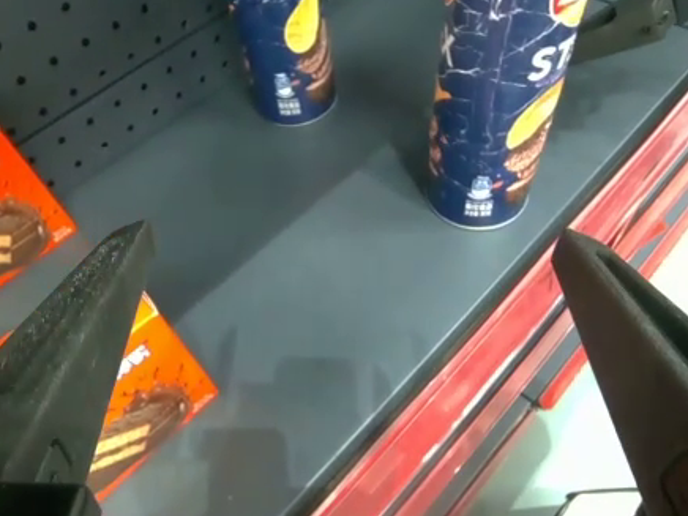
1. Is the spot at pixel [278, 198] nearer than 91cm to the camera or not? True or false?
True
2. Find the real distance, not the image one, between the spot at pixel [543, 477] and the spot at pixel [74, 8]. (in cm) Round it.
114cm
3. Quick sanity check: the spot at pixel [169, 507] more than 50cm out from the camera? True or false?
False
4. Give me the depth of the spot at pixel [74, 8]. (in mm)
330mm
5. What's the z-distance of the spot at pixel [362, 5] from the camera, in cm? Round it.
53cm
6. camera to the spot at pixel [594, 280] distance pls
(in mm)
111mm
